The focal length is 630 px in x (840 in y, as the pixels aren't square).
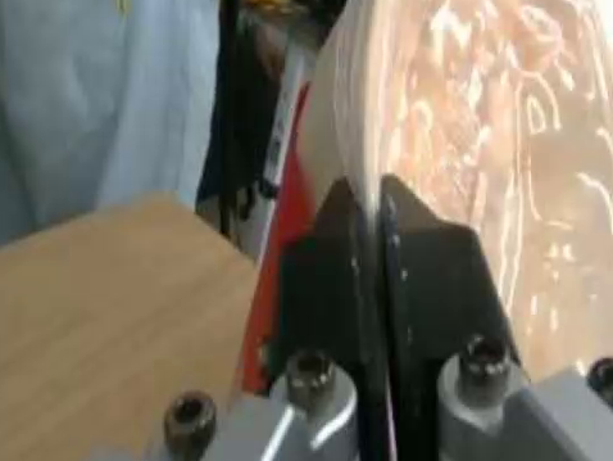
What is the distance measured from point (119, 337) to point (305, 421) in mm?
413

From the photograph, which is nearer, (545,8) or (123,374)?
(545,8)

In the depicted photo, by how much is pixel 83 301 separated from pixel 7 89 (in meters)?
0.406

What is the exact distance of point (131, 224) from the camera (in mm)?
581

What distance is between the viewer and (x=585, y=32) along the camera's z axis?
22.1cm

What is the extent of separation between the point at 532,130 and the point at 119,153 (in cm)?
69.1

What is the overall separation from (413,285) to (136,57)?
74.3 cm

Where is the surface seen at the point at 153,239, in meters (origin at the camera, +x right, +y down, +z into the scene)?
(-0.139, 0.006, 0.573)

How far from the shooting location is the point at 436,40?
7.93 inches

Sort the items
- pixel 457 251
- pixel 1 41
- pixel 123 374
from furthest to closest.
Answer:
pixel 1 41 → pixel 123 374 → pixel 457 251

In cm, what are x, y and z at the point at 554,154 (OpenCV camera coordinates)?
(8.9, -2.0, 22.1)

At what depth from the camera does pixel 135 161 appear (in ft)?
2.741

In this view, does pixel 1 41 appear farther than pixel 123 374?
Yes

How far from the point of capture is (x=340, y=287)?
0.117 m

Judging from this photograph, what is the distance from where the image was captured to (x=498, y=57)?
0.704 ft

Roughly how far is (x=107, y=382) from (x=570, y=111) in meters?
0.344

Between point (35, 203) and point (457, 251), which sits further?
point (35, 203)

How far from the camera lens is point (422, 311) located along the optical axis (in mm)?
112

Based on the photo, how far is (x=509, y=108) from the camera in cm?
21.7

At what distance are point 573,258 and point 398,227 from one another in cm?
11.5

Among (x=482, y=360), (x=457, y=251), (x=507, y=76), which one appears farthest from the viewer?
(x=507, y=76)

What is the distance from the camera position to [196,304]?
0.529 metres

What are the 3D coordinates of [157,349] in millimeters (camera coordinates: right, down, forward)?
(-113, 67, 482)
